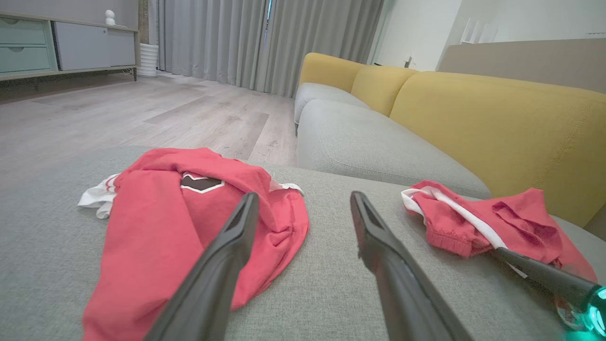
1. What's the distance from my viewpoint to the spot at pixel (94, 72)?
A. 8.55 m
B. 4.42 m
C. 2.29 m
C.
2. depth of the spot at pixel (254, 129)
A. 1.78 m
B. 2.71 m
A.
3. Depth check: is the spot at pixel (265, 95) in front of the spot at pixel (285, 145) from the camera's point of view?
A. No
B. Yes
A.
